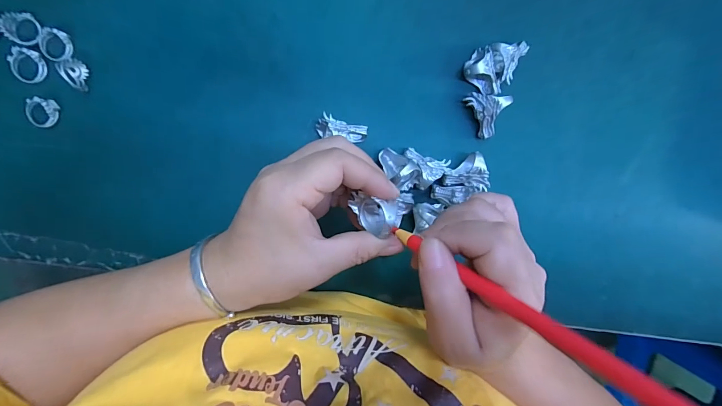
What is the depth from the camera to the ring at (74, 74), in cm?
25.2
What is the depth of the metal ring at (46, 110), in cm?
25.2
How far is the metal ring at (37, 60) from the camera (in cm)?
24.5
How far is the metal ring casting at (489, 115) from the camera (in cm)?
28.8
